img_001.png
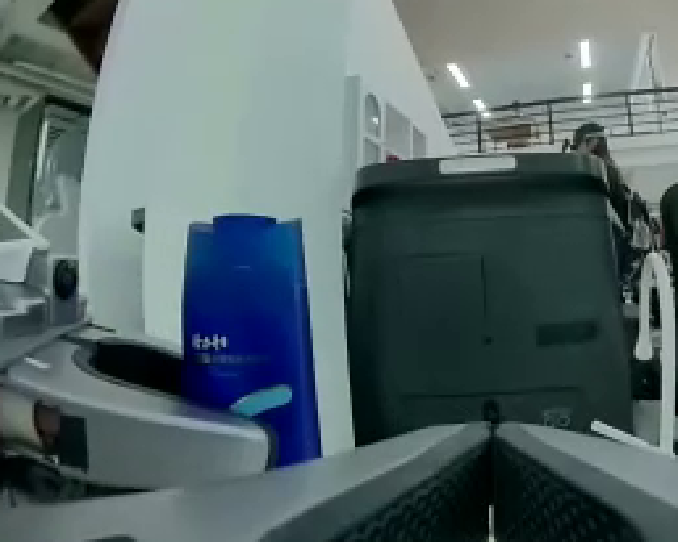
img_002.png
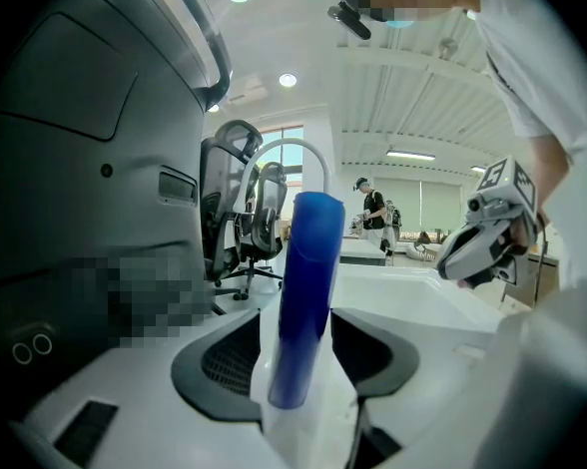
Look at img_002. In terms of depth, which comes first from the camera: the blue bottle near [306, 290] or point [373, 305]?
The blue bottle near [306, 290].
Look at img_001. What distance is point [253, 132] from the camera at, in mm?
Approx. 554 mm.
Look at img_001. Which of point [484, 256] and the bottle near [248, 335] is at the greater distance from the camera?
Point [484, 256].
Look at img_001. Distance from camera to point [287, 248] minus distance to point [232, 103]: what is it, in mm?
Approx. -361 mm.
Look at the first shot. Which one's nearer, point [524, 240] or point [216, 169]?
Point [216, 169].
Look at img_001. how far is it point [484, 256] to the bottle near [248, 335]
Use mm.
Approx. 570 mm.
